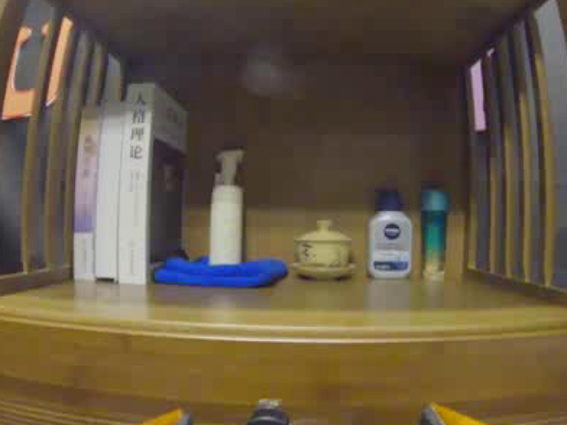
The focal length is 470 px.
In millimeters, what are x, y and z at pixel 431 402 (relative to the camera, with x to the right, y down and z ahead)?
(110, 162, 308)

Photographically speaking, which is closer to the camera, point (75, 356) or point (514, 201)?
point (75, 356)

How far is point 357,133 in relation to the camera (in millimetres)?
700

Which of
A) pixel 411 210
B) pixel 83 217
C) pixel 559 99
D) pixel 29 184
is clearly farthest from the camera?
pixel 559 99

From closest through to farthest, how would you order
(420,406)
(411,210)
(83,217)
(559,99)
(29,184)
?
(420,406), (29,184), (83,217), (411,210), (559,99)

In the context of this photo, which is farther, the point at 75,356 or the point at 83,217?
the point at 83,217

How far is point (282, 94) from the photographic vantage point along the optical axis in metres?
0.707

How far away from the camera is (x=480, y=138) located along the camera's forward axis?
0.635m

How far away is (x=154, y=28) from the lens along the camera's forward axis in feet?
1.843

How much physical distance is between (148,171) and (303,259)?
24.4 centimetres

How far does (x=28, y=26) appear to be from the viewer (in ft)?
3.326

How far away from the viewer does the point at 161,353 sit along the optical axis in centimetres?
31.8

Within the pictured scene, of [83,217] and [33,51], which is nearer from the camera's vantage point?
[83,217]

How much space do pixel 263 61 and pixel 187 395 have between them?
0.585 meters

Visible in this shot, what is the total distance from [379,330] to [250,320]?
0.100 meters

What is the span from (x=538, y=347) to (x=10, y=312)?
1.392ft

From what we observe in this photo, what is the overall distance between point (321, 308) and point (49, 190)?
345mm

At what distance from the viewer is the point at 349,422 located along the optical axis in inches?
12.17

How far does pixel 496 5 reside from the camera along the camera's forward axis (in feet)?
1.461

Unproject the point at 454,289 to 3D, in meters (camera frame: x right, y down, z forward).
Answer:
(0.205, 0.105, 0.524)

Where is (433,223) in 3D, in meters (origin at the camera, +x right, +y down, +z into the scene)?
(0.221, 0.017, 0.665)

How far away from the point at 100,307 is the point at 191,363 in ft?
0.383

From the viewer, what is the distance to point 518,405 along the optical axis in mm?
303
